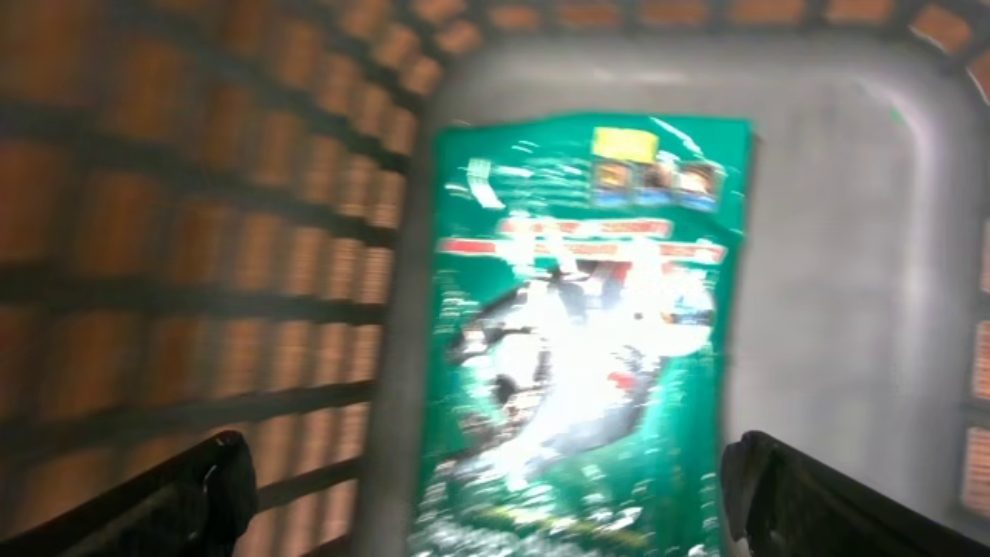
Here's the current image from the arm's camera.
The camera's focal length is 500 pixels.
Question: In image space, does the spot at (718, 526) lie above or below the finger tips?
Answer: below

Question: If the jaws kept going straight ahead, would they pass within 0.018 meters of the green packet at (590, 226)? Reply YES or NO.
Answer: NO

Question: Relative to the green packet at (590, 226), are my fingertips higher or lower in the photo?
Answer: lower

